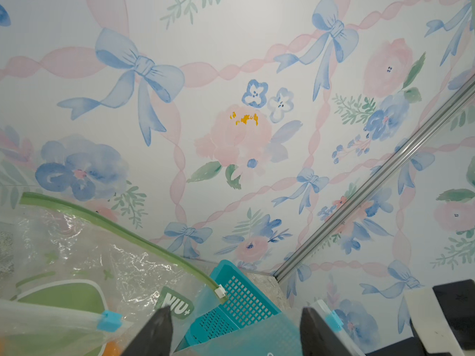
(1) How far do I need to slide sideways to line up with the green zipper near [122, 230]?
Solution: Left 123 millimetres.
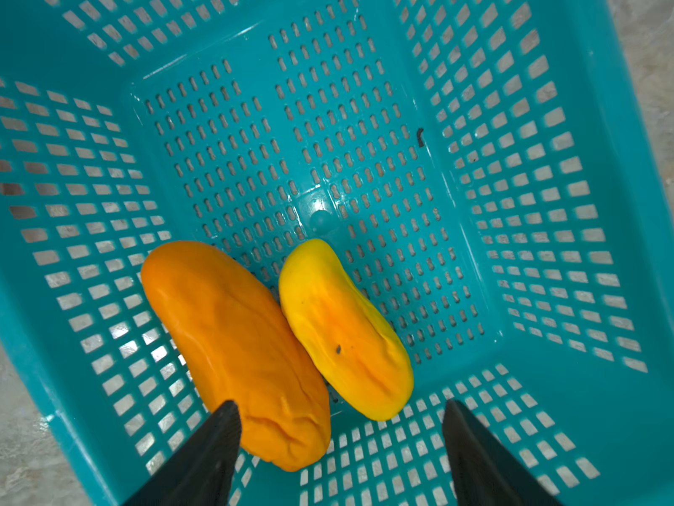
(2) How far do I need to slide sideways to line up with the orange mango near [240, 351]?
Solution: Left 60 millimetres.
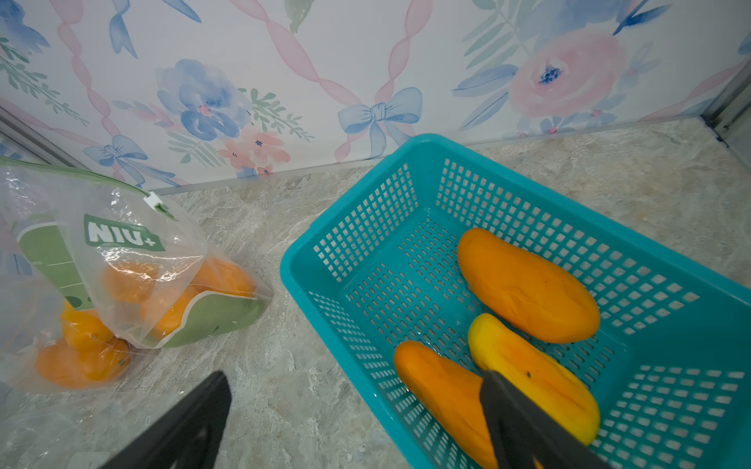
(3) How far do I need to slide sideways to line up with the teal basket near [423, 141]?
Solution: Right 84 millimetres.
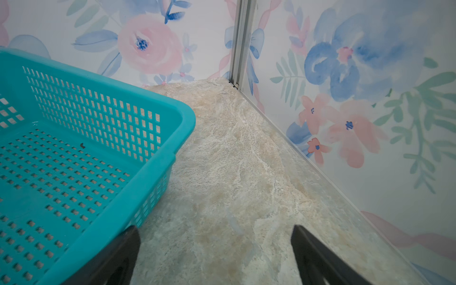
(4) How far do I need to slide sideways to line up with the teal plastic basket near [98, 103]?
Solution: Left 161 millimetres.
